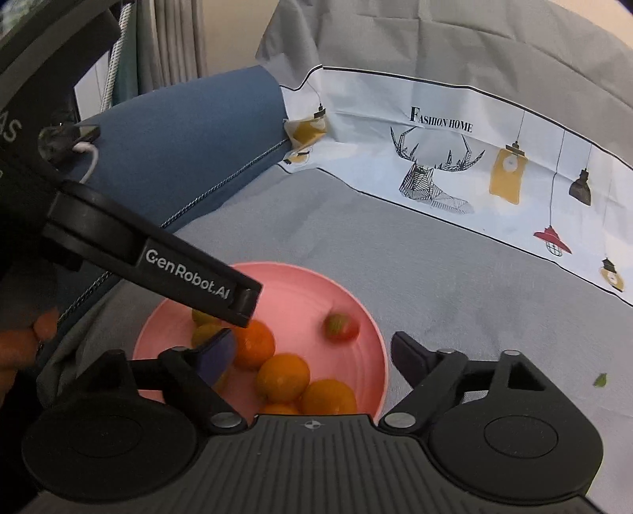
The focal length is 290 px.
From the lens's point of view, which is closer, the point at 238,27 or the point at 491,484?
the point at 491,484

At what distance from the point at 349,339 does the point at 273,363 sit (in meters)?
0.069

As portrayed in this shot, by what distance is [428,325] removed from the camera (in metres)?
0.268

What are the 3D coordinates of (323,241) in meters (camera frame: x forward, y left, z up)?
(0.348, -0.011, 0.028)

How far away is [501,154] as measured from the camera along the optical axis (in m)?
0.428

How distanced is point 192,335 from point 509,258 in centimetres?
39.0

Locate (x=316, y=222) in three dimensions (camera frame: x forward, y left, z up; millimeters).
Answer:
(372, -3, 54)

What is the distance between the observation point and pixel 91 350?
19.3 centimetres

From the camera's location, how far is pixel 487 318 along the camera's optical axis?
0.272m

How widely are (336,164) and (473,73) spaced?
0.312 metres

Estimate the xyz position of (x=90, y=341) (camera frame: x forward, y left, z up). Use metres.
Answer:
(0.198, 0.194, -0.066)

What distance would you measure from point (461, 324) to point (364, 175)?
29.3 centimetres

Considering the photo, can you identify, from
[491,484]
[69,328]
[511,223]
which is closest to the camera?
[491,484]

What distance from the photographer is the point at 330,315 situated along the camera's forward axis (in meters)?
0.249

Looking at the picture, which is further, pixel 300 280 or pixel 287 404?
pixel 300 280

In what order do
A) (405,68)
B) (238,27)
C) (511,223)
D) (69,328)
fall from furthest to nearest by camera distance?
(238,27), (405,68), (511,223), (69,328)

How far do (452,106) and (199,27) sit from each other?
826 mm

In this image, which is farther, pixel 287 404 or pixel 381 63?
pixel 381 63

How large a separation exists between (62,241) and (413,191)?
458 millimetres

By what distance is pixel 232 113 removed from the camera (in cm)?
37.2

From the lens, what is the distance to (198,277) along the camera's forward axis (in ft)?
0.303

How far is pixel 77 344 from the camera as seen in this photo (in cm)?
20.4

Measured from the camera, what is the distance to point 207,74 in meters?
0.814
